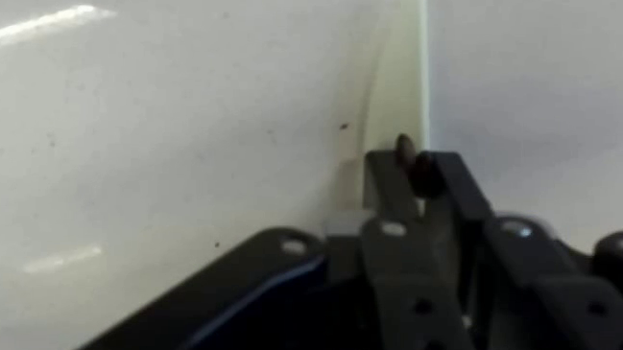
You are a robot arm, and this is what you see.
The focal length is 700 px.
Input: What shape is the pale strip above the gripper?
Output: It is long and narrow, with one gently curved side.
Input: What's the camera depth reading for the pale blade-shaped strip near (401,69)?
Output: About 167 mm.
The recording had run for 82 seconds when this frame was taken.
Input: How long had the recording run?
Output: 82 seconds
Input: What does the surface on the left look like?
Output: It is a whitish, shiny surface with a few small dark specks.
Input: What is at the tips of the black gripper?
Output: Small dark reddish-brown pieces
